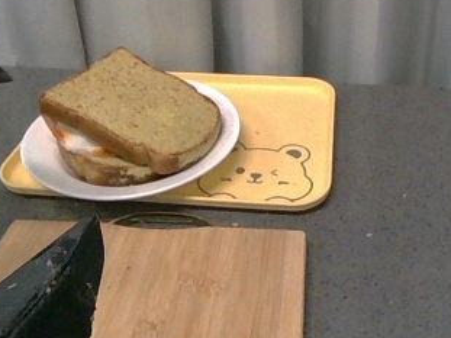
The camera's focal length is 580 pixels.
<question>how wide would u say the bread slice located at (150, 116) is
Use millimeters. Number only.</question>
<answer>142</answer>
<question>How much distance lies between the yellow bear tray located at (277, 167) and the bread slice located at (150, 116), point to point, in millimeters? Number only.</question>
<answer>131</answer>
